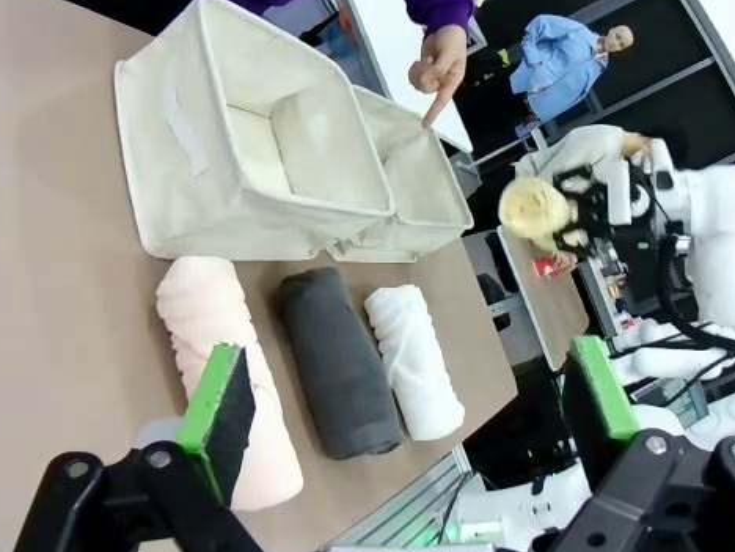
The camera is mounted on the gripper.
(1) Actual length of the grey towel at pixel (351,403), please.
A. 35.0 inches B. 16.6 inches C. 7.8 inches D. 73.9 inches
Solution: C.
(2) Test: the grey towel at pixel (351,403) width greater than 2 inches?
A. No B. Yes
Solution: B.
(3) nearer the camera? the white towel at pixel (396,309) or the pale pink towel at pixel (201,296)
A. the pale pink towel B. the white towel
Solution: A.
